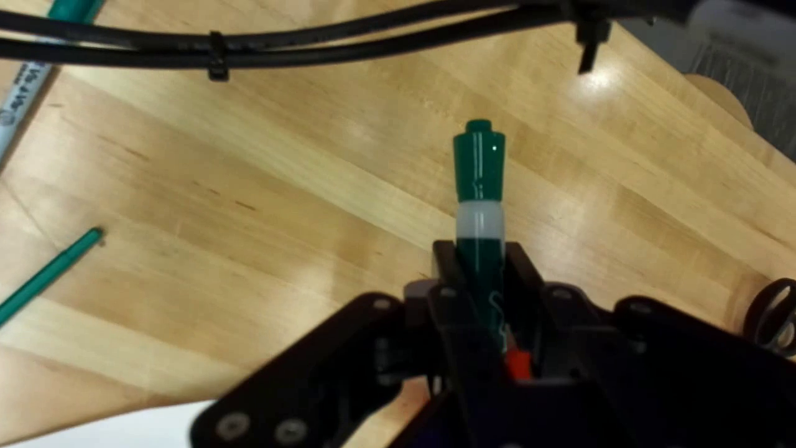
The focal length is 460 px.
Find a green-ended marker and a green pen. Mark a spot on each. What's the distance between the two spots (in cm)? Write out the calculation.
Green-ended marker: at (479, 145), depth ≈ 15.4 cm
Green pen: at (70, 256), depth ≈ 22.5 cm
Gap in the image plane ≈ 19.4 cm
Depth gap = 22.5 − 15.4 = 7.1 cm
Total distance = √(gap in the image plane² + depth gap²) = √(19.4² + 7.1²) = 20.7 cm
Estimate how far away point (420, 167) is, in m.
0.28
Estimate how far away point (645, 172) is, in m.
0.34
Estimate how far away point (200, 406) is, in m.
0.25
